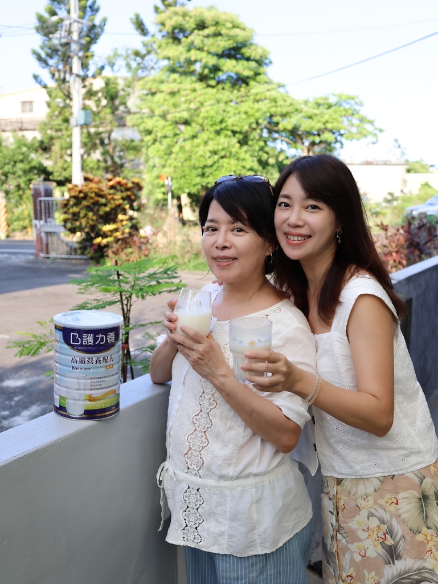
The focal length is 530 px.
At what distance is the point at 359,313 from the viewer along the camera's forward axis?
161 cm

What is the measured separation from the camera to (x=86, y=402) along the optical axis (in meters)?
1.51

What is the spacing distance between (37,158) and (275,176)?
43.5ft

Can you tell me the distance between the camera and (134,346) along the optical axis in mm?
7043

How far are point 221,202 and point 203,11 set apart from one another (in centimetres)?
2310

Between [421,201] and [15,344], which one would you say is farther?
[421,201]

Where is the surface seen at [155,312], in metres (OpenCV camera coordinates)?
(-1.11, 0.35, 9.22)

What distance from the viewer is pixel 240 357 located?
4.86 ft

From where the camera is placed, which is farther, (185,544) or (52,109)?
(52,109)

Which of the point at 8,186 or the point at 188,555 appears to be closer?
the point at 188,555

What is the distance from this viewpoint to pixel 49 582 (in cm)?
146

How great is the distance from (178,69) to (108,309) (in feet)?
56.5

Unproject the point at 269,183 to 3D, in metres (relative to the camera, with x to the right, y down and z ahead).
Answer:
(0.17, -0.37, 1.82)

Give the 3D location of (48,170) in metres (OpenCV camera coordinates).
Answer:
(-9.19, -6.53, 28.69)

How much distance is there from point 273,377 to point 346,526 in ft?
2.46

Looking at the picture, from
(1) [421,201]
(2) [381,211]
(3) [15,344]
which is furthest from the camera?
(1) [421,201]

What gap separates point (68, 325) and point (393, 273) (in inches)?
134

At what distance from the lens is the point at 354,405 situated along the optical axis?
151 cm

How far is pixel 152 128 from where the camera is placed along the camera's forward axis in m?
23.1

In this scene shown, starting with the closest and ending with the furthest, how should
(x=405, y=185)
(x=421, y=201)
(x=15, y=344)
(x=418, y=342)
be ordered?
(x=15, y=344), (x=418, y=342), (x=421, y=201), (x=405, y=185)

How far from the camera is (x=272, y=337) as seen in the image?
1618 millimetres

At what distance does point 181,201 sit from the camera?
24703 millimetres

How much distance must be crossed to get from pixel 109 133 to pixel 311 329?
27956mm
